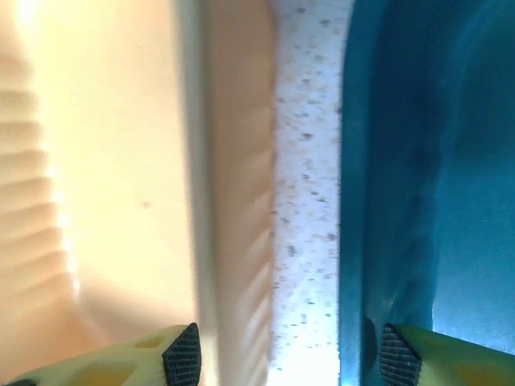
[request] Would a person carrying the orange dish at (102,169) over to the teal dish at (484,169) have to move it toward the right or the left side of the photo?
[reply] Right
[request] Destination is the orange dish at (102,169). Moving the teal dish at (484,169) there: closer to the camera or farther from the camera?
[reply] Farther
